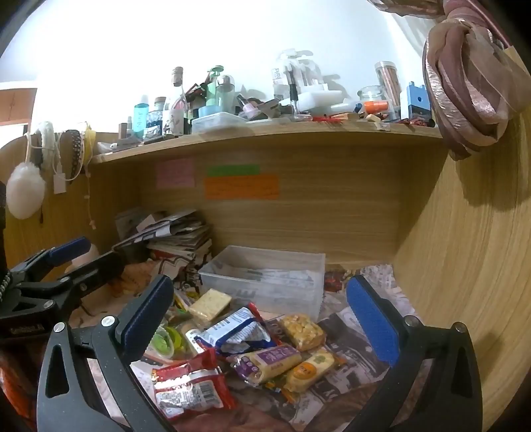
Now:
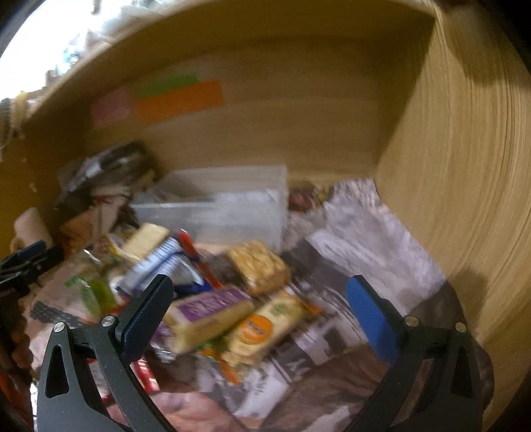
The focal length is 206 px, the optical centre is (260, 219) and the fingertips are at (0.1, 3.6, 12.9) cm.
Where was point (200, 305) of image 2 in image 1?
[271, 354]
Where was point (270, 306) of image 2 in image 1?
[313, 357]
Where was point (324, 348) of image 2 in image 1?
[346, 384]
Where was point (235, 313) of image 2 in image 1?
[291, 361]
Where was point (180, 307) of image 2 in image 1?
[259, 354]
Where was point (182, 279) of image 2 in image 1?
[256, 337]
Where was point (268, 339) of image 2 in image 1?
[313, 376]
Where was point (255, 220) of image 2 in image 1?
[297, 295]
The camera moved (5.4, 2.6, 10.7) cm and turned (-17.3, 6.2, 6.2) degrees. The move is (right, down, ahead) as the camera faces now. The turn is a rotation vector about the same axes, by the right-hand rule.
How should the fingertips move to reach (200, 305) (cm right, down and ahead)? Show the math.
In image 1: (271, 354)
Lens distortion: too large to triangulate
Estimated depth ≈ 16.1 cm
Right of the camera ≈ -5.1 cm
Down from the camera ≈ 7.4 cm
From the fingertips = (right, down, depth) - fingertips = (-5.1, 7.4, 16.1) - (0.1, 3.6, 12.9) = (-5.2, 3.8, 3.2) cm
Would the fingertips close on that exact spot? no
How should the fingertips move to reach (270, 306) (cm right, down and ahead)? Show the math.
In image 1: (313, 357)
Lens distortion: too large to triangulate
Estimated depth ≈ 17.8 cm
Right of the camera ≈ 0.9 cm
Down from the camera ≈ 8.0 cm
From the fingertips = (right, down, depth) - fingertips = (0.9, 8.0, 17.8) - (0.1, 3.6, 12.9) = (0.8, 4.4, 4.9) cm
Would the fingertips close on that exact spot? no
